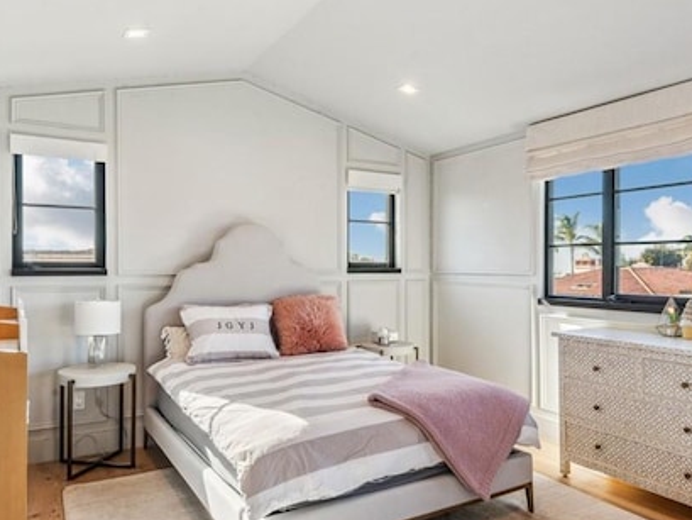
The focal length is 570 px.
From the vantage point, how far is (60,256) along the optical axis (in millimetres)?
3864

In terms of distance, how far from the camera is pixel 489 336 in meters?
4.63

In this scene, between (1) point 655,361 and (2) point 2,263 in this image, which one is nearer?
(1) point 655,361

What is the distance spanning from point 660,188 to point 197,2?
9.37ft

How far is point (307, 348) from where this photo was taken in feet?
13.1

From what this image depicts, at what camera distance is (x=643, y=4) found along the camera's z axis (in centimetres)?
262

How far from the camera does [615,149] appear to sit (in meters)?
3.49

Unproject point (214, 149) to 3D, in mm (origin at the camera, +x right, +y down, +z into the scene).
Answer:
(-982, -815, 4328)

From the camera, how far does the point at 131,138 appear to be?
13.2 ft

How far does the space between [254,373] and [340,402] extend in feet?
2.74

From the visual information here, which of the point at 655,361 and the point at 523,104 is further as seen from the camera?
the point at 523,104

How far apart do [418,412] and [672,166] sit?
2.28m

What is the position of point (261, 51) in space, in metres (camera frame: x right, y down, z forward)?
(-0.56, -1.39, 3.92)

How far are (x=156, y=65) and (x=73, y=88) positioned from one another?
0.60 meters

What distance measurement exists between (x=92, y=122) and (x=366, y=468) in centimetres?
301

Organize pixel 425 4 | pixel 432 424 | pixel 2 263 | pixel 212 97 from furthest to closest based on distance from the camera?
pixel 212 97 > pixel 2 263 > pixel 425 4 > pixel 432 424

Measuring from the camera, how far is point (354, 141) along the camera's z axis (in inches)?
194

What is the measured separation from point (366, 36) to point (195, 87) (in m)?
1.48

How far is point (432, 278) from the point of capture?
5295mm

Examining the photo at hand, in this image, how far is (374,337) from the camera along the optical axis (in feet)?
16.0

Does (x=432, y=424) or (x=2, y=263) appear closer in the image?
(x=432, y=424)

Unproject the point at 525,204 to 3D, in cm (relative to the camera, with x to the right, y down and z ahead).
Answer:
(136, -42, 429)

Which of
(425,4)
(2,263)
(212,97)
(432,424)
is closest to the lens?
(432,424)
